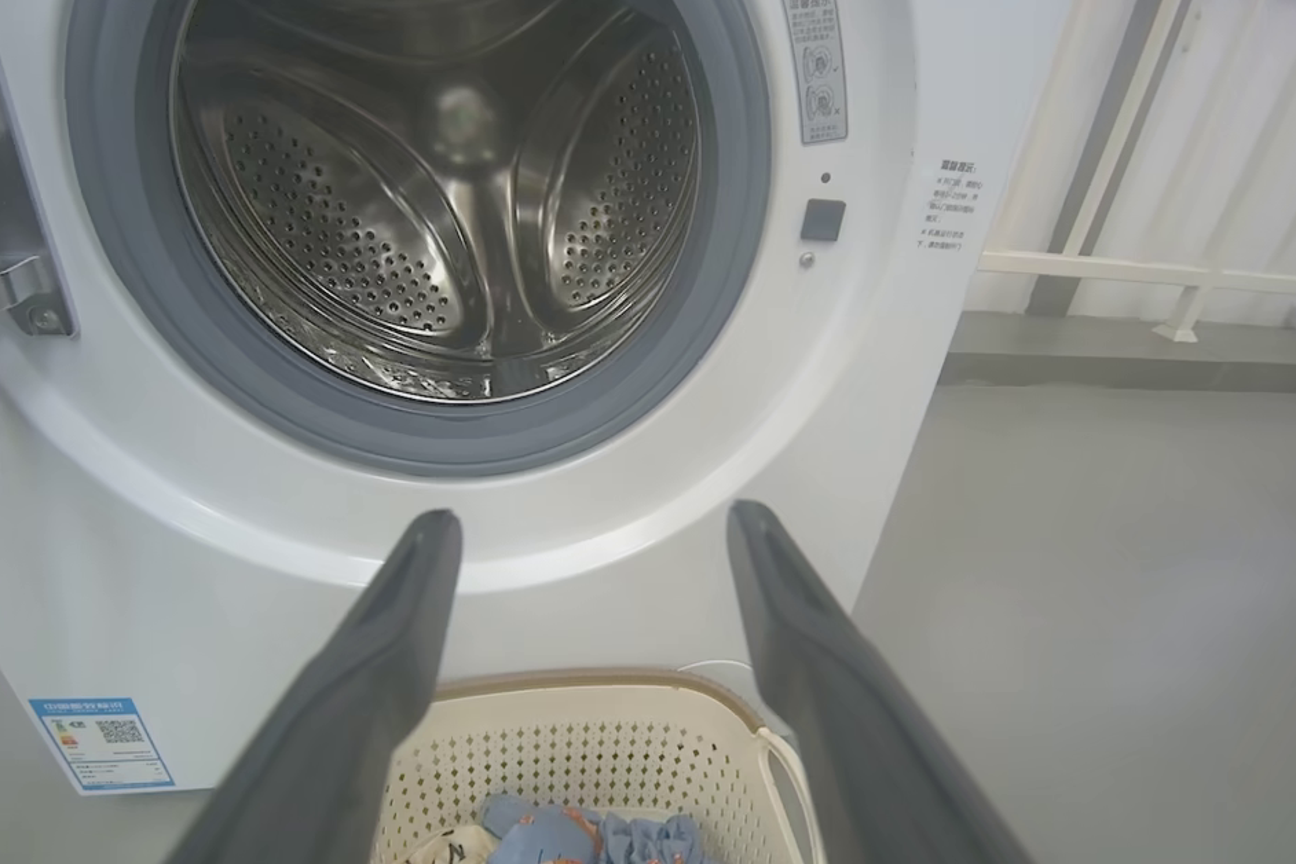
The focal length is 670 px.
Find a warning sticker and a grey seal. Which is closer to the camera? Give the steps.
Warning sticker: pixel (811, 51), depth ≈ 32.2 cm
Grey seal: pixel (504, 438), depth ≈ 40.9 cm
Comparison: 32.2 < 40.9
Closer: warning sticker
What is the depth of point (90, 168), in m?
0.296
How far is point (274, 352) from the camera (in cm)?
39.3
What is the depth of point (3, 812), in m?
0.498
